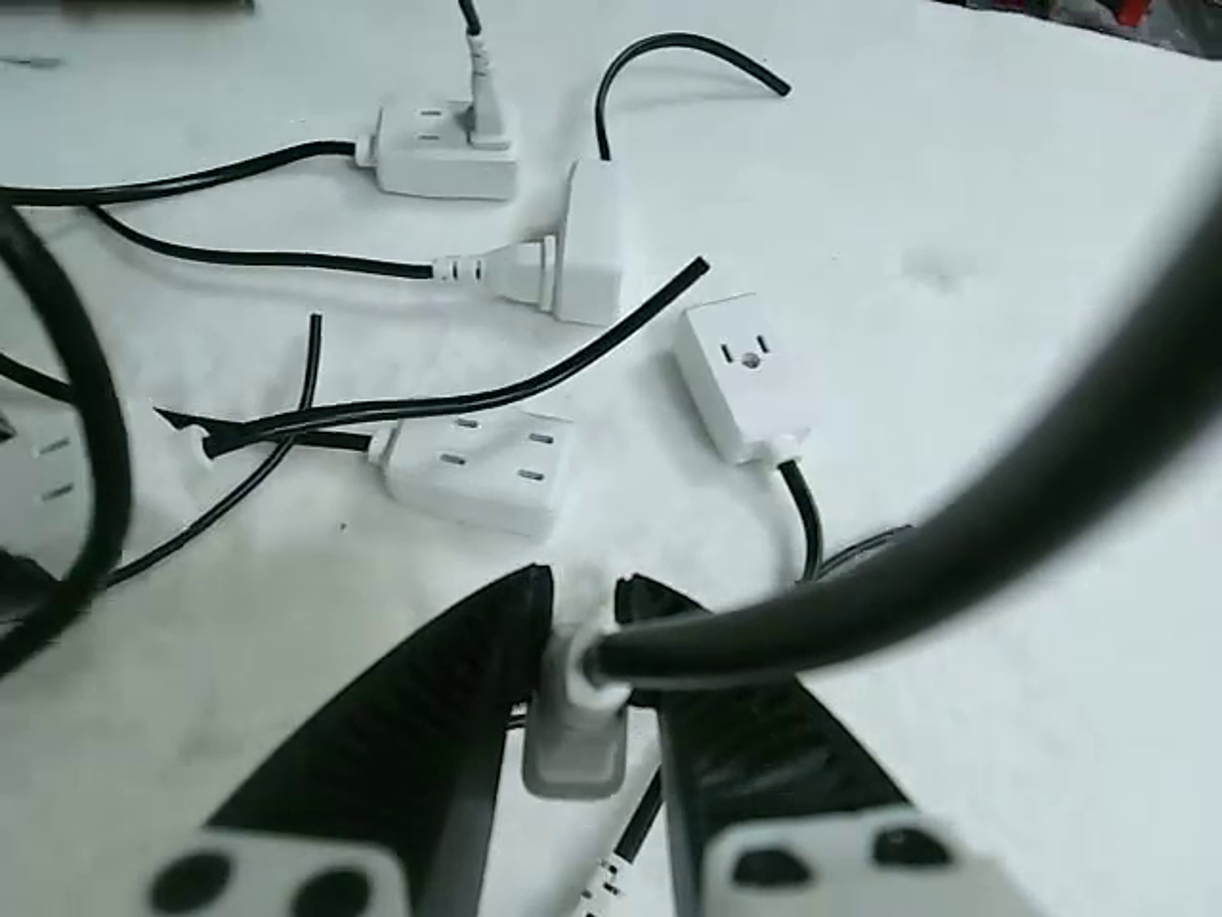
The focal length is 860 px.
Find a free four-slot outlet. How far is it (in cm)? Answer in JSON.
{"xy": [476, 470], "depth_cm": 23.3}
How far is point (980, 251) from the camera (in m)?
0.320
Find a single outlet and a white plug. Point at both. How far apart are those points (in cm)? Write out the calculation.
Single outlet: pixel (745, 371), depth ≈ 25.8 cm
White plug: pixel (575, 738), depth ≈ 12.0 cm
Offset in the image plane ≈ 7.8 cm
Depth offset = 25.8 - 12.0 = 13.8 cm
Distance = sqrt(offset in the image plane^2 + depth offset^2) = sqrt(7.8^2 + 13.8^2) = 15.9 cm
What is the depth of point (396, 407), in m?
0.238
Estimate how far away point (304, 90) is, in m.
0.329
